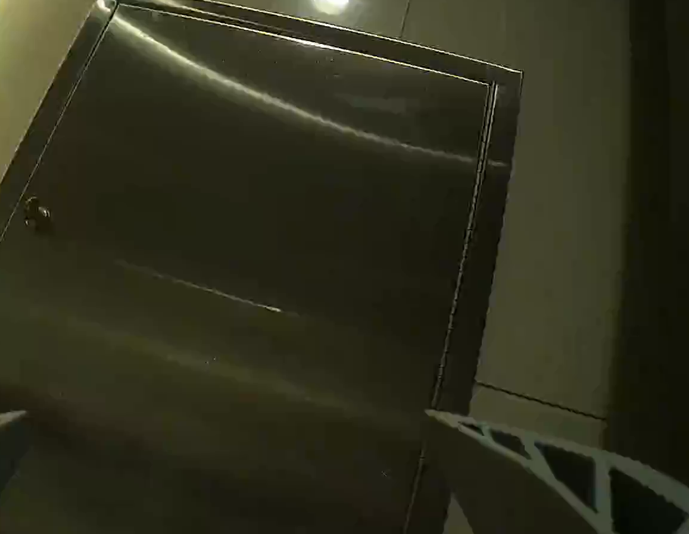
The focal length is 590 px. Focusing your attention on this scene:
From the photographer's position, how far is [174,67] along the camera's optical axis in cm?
53.4

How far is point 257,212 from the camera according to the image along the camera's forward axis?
491 mm

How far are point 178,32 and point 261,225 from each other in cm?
22.9

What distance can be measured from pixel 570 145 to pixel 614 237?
3.70 inches

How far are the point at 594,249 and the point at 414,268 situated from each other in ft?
0.527

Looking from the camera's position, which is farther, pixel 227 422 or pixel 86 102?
pixel 86 102

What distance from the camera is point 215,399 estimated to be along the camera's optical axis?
0.434 metres

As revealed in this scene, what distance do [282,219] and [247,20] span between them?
0.735 feet

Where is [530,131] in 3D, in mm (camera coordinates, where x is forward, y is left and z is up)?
(557, -175, 125)

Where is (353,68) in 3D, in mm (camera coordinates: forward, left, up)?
(554, -13, 189)

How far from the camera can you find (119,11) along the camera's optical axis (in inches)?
21.76

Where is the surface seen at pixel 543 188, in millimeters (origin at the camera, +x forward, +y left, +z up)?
(537, -179, 69)

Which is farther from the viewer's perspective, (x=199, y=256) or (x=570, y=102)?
(x=570, y=102)

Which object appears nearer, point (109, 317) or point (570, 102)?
point (109, 317)

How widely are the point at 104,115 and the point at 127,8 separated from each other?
13.4 cm

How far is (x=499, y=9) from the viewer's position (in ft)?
1.991

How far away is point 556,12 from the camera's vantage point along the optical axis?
0.614 meters

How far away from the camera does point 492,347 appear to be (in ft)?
1.577

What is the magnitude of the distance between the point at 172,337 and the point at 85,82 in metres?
0.271

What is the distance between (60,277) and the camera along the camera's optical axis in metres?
0.449

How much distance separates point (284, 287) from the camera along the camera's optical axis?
47.1cm
